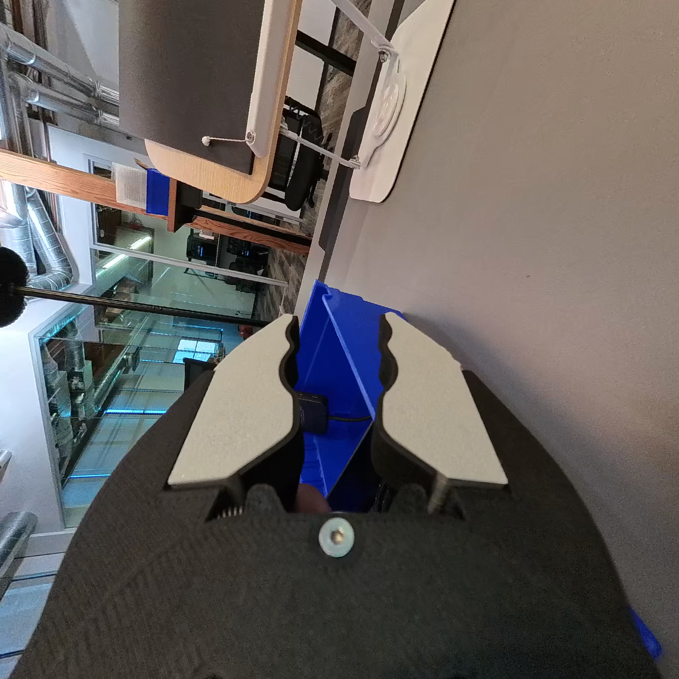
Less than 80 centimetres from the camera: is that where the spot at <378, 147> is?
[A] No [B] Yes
B
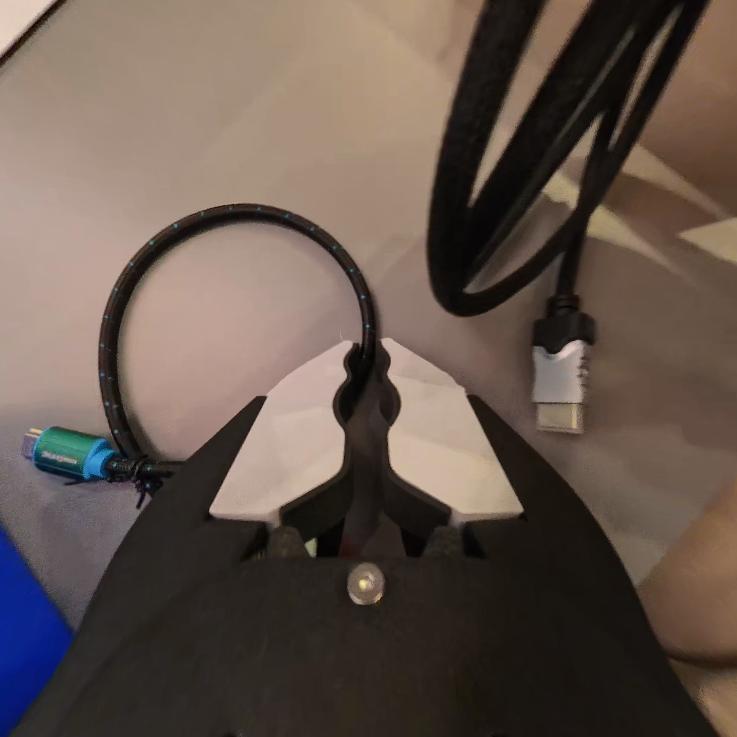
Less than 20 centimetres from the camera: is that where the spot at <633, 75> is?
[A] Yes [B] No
A
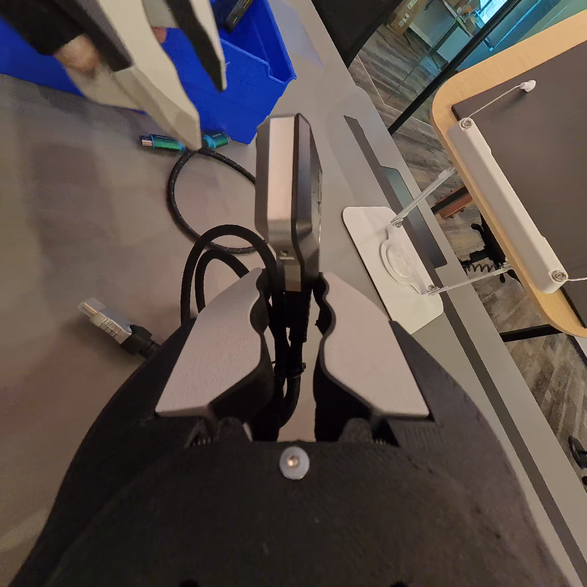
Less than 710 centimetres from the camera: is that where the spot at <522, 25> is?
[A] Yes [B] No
A
